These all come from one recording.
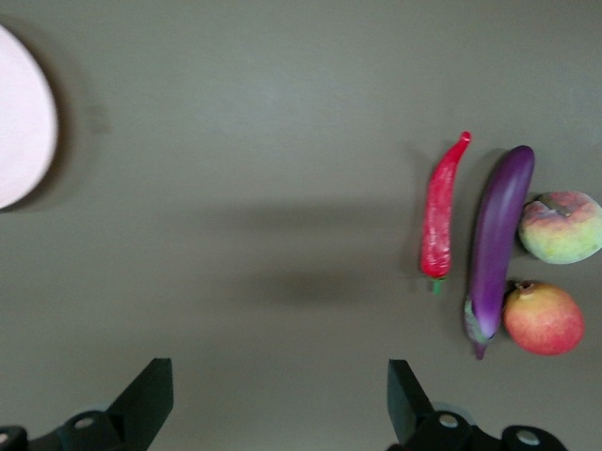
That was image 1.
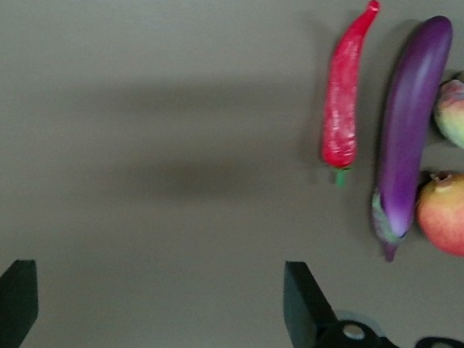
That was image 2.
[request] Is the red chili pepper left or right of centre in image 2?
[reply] Right
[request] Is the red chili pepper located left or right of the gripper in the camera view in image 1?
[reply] Right
